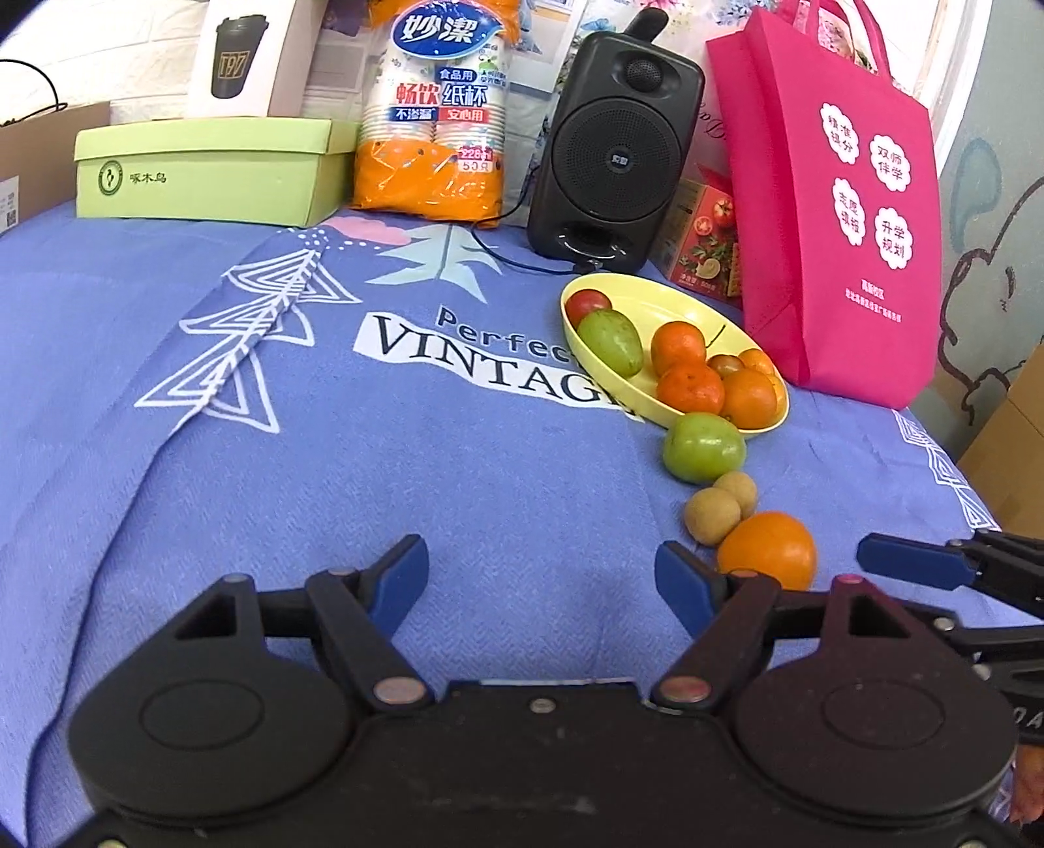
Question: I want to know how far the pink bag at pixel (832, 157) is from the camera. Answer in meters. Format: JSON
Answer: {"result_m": 0.371}

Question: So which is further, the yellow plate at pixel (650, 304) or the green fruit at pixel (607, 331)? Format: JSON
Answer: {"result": "yellow plate"}

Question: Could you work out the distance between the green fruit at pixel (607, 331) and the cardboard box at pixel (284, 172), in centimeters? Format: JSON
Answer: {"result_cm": 28.7}

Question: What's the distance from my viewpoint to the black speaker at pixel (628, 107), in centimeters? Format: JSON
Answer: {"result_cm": 35.3}

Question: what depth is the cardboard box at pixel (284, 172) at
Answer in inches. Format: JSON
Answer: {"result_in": 12.3}

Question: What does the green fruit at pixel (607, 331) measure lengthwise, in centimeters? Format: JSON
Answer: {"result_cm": 4.6}

